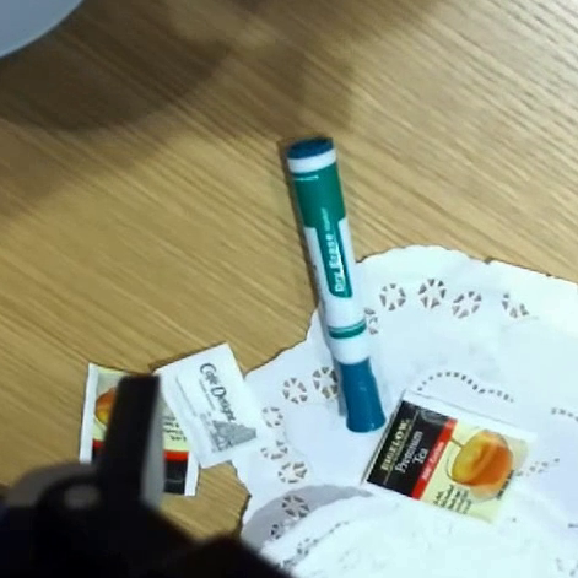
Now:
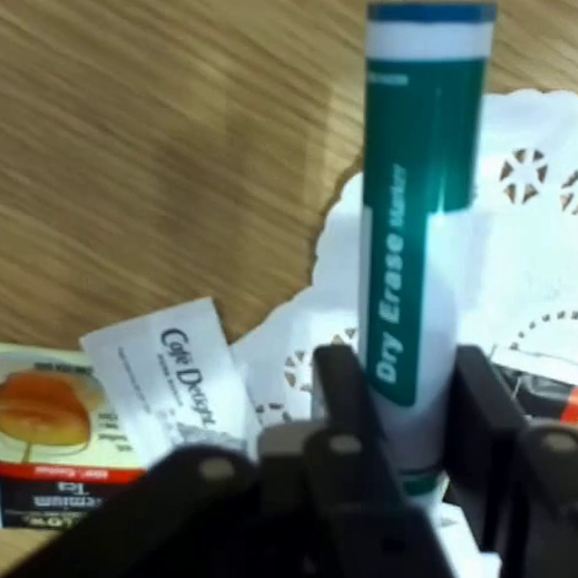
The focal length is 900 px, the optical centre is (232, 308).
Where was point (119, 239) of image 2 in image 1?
[188, 314]
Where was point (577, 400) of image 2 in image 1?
[449, 426]
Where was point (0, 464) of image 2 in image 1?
[95, 441]
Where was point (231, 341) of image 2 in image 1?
[245, 372]
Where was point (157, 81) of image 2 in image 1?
[222, 230]
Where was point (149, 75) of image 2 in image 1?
[217, 226]
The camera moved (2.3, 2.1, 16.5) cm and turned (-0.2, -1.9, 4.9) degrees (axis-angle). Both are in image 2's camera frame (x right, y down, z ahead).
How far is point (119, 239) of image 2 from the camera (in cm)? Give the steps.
Same point in image 1: (188, 314)
Lens distortion: small
Without the rotation = (188, 314) rotated by (0.2, 1.9, -4.9) degrees = (218, 313)
Parallax in x = 218 - 119 = 99 px
Pixels from centre = 218 - 232 = -14 px
Depth = (focal length · move right - pixels from centre · move ahead) / parallax = (900 · 2.3 - (-14) · 16.5) / 99 = (2070 - (-231)) / 99 = 2301 / 99 = 23.2 cm
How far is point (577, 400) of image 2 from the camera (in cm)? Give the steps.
Same point in image 1: (449, 426)
Lens distortion: small
Without the rotation = (449, 426) rotated by (0.2, 1.9, -4.9) degrees = (490, 403)
Parallax in x = 490 - 577 = -87 px
Pixels from centre = 490 - 232 = 258 px
Depth = (focal length · move right - pixels from centre · move ahead) / parallax = (900 · 2.3 - 258 · 16.5) / (-87) = (2070 - 4257) / (-87) = -2187 / (-87) = 25.1 cm
